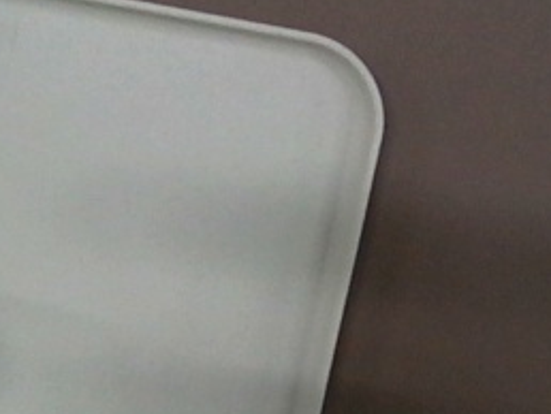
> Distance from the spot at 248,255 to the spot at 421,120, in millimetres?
Somewhere around 88 mm.
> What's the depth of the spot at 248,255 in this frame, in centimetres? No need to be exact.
Its depth is about 34 cm.
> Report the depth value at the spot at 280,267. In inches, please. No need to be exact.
Roughly 13 in.
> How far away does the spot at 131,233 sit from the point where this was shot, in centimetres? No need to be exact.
The camera is 34 cm from the spot at 131,233.
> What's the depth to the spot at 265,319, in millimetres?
That's 344 mm.
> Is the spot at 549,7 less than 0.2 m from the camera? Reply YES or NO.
NO
